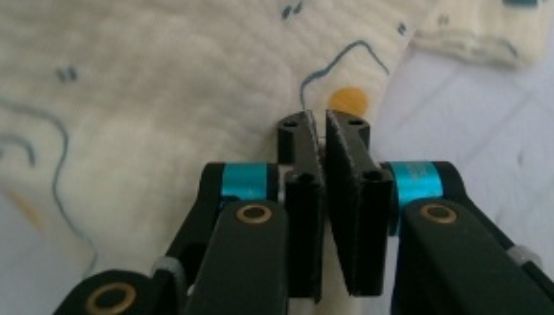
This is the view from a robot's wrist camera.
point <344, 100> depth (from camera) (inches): 4.1
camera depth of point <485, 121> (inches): 4.7
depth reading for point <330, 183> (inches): 3.6
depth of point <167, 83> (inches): 4.1
